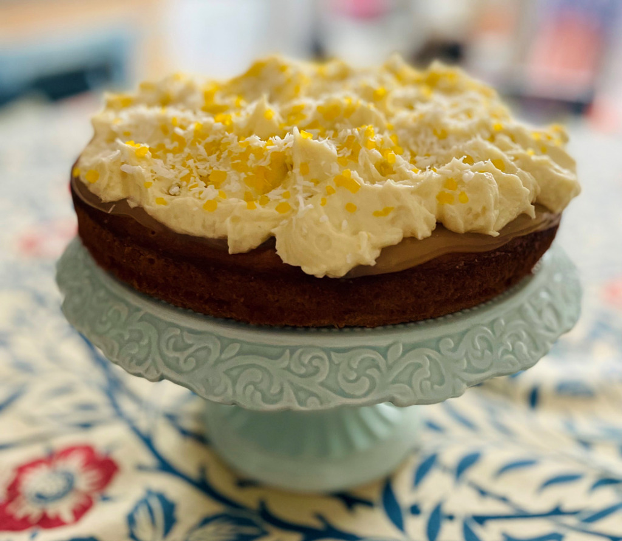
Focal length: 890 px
How far off is the cake stand at pixel (317, 369) from whoever took this picture, in m? Number only. Answer: 0.414
What's the distance from my viewpoint to the cake at pixel (321, 194), in m? Number only. Answer: 0.416
What's your best estimate of how long the cake at pixel (321, 194) is, in m? Number only. Answer: 0.248
Measure how far the cake stand at pixel (317, 369) and the cake at pixel (321, 194) are from each other. (in m) Number only. Answer: 0.082
